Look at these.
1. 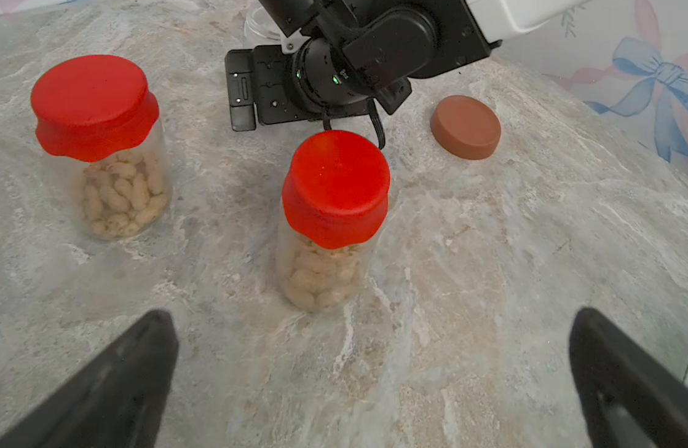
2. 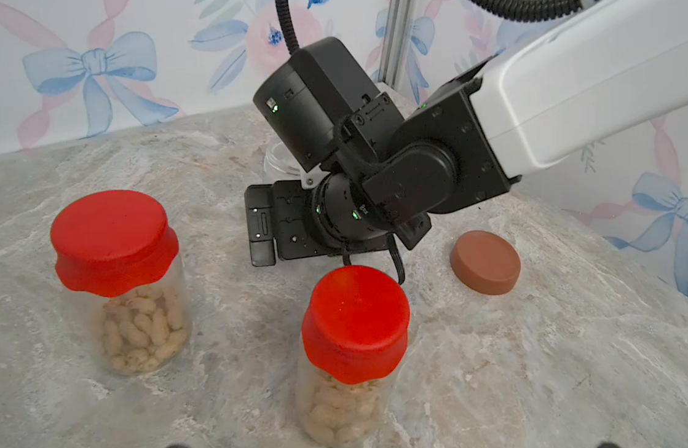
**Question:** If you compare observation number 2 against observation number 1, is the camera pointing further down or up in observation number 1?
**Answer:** down

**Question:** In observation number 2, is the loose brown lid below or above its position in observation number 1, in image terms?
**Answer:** below

